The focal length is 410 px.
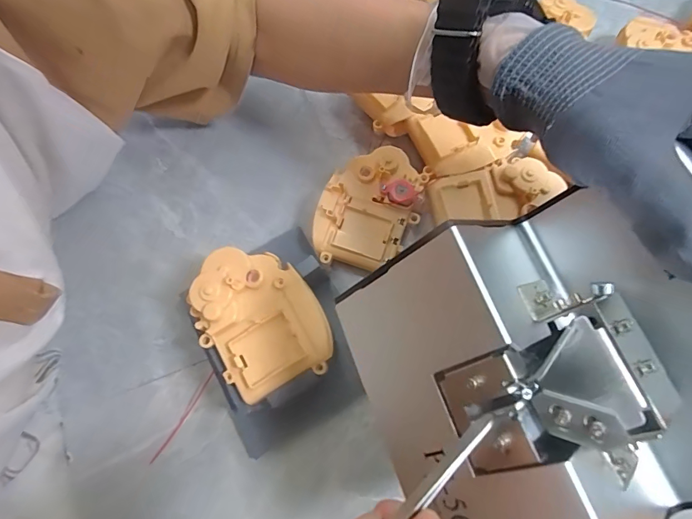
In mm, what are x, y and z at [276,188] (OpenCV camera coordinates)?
(-59, -61, 359)

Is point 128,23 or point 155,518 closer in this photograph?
point 128,23

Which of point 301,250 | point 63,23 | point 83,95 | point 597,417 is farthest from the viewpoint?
point 301,250

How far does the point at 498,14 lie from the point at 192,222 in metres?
0.279

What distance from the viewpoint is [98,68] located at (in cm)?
26.1

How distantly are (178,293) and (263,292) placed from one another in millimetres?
100

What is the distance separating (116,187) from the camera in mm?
378

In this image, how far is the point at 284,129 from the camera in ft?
1.234

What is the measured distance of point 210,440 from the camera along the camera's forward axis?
0.313 m

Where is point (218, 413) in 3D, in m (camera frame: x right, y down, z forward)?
(-0.093, 0.114, 0.316)

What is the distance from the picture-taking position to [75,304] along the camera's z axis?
34.6 centimetres

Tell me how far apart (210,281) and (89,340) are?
0.458ft

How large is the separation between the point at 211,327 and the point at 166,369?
8.9cm

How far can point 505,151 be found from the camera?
316 mm

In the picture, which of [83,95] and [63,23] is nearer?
[63,23]

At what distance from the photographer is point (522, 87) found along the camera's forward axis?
170 mm

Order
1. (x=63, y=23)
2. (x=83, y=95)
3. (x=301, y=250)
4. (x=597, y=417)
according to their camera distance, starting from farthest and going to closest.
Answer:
1. (x=301, y=250)
2. (x=83, y=95)
3. (x=63, y=23)
4. (x=597, y=417)

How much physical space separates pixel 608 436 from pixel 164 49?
29.4 cm

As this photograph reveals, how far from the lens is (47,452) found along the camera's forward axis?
316mm

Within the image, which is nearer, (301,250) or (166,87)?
(166,87)

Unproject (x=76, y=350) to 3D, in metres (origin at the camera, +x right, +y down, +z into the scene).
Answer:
(-0.207, 0.070, 0.338)

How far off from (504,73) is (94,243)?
342mm

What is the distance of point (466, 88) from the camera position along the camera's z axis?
7.66 inches
